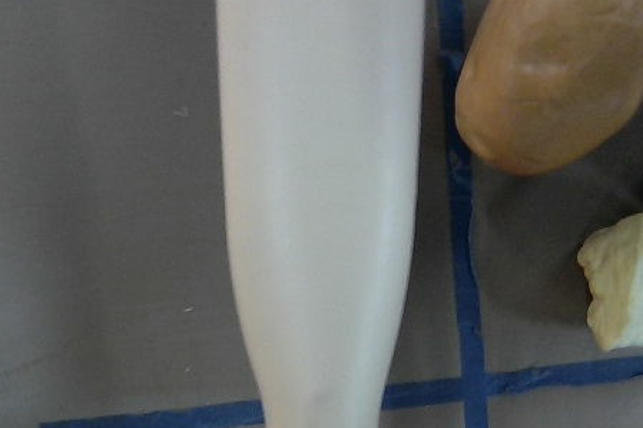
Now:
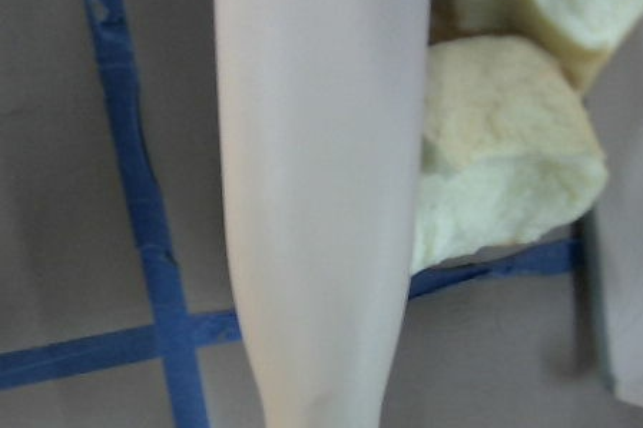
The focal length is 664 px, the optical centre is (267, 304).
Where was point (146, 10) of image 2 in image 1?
[486, 164]
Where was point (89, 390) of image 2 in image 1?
[411, 419]
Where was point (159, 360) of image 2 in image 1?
[460, 403]
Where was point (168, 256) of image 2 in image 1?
[477, 331]
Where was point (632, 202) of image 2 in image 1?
out of view
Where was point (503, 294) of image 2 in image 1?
out of view
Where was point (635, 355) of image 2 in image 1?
out of view
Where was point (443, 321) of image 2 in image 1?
out of view
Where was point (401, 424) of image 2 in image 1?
out of view
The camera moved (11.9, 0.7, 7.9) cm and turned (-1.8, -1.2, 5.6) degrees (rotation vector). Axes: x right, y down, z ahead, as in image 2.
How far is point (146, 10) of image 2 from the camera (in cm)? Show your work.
Match in image 1: (486, 164)
Lens distortion: small
Corrected for the turn = (486, 164) rotated by (1.8, 1.2, -5.6) degrees = (487, 119)
Shift in x = 487 − 146 = 341 px
Pixels from centre = 487 − 267 = 220 px
Depth = (focal length × move right − pixels from centre × move ahead) / shift = (664 × 11.9 − 220 × 7.9) / 341 = (7901.6 − 1738) / 341 = 6163.6 / 341 = 18.1 cm
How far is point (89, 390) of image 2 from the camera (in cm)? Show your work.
Match in image 1: (411, 419)
Lens distortion: small
Corrected for the turn = (411, 419) rotated by (1.8, 1.2, -5.6) degrees = (434, 383)
Shift in x = 434 − 89 = 345 px
Pixels from centre = 434 − 267 = 167 px
Depth = (focal length × move right − pixels from centre × move ahead) / shift = (664 × 11.9 − 167 × 7.9) / 345 = (7901.6 − 1319.3) / 345 = 6582.3 / 345 = 19.1 cm
